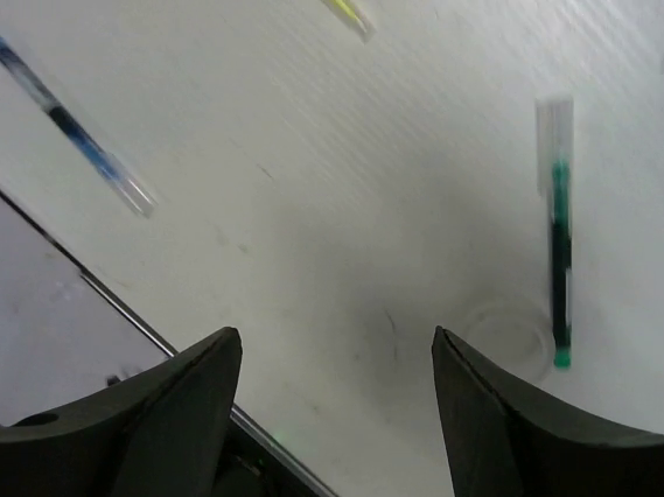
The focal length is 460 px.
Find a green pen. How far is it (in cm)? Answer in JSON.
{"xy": [558, 270], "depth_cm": 23.7}
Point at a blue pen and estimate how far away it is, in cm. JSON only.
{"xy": [70, 128], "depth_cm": 28.5}
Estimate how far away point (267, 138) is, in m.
0.256
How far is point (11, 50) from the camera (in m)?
0.276
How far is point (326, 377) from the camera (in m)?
0.310
